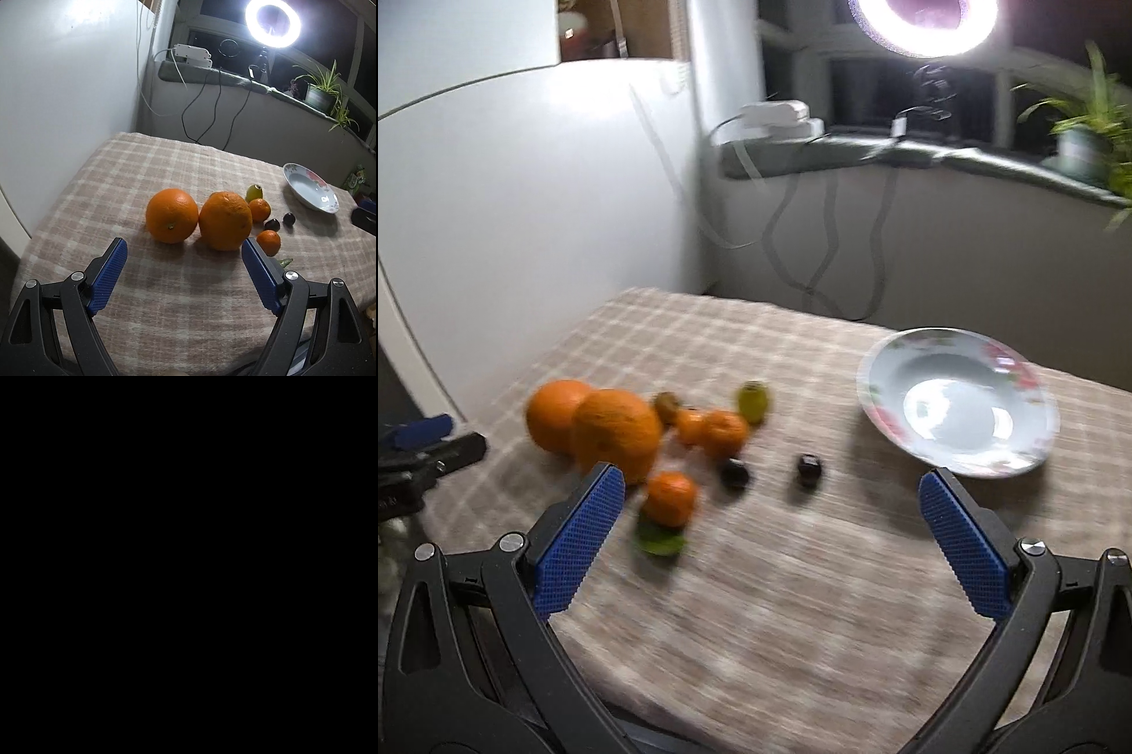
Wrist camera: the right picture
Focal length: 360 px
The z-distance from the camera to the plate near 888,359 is 31 cm.
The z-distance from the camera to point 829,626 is 17 cm.
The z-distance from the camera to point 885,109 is 100 cm.
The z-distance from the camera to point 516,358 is 42 cm.
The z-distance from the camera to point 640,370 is 38 cm.
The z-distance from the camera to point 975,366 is 30 cm.
